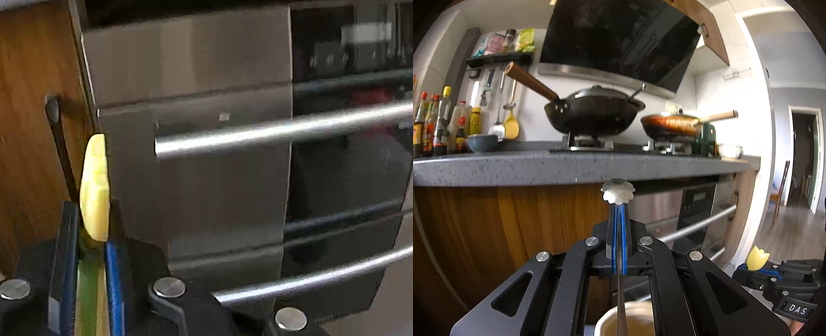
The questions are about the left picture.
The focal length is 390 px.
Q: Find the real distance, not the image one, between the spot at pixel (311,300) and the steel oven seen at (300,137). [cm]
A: approx. 31.2 cm
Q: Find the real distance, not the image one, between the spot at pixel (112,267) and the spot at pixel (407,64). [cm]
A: approx. 43.0 cm
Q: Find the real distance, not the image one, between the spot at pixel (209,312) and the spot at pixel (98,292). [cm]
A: approx. 4.7 cm
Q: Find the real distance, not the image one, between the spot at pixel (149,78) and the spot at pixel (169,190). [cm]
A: approx. 12.9 cm
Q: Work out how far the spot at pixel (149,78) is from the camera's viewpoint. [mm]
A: approx. 353 mm
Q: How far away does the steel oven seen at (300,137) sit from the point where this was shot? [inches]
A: approx. 14.3 in
